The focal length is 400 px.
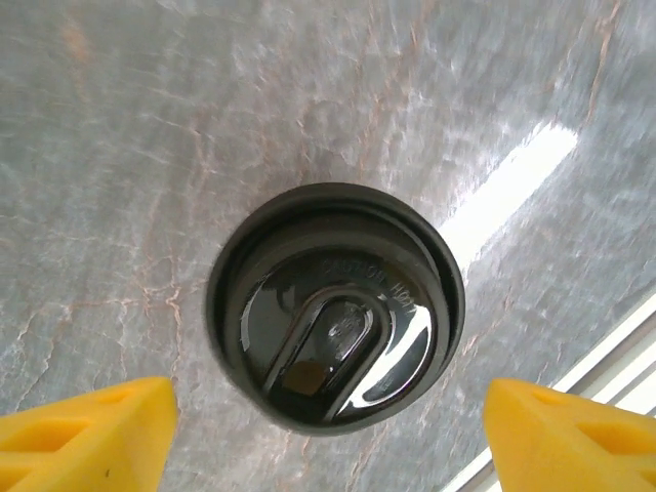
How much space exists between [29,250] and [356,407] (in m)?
0.22

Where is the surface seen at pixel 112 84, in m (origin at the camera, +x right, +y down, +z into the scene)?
(-0.114, -0.088, 0.216)

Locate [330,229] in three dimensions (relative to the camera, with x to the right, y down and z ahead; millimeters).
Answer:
(2, -5, 119)

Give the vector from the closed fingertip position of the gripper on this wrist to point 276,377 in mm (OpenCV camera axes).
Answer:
(-16, 8, 37)

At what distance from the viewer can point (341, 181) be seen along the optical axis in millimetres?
234

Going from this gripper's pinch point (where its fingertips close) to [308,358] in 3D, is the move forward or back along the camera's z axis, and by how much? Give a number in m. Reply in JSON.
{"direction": "forward", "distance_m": 0.036}

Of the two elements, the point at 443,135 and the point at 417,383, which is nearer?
the point at 417,383

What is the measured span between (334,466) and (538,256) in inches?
8.03

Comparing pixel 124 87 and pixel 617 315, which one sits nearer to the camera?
pixel 124 87

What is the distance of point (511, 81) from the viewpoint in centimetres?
22.0

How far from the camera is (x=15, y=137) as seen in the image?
0.22 m

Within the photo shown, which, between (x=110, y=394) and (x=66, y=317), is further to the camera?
(x=66, y=317)

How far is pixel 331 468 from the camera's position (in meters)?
0.29

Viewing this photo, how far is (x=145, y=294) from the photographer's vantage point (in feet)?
0.82

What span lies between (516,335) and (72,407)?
0.26 metres

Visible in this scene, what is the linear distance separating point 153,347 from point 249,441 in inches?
3.76

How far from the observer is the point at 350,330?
0.13 m

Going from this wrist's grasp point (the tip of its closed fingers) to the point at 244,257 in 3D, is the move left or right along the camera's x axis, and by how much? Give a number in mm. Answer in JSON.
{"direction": "left", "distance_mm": 26}

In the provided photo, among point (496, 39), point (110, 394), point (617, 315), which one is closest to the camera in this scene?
point (110, 394)

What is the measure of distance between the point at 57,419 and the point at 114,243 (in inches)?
7.53

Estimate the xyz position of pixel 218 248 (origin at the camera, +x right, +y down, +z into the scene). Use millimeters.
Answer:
(-63, 1, 244)

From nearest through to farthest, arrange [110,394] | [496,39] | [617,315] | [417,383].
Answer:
[110,394], [417,383], [496,39], [617,315]

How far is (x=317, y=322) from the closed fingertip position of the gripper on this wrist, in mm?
34

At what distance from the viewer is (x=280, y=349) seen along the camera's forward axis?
128 mm

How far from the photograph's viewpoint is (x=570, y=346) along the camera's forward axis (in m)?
0.27

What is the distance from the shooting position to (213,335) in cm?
13.6

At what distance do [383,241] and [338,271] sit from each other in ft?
0.05
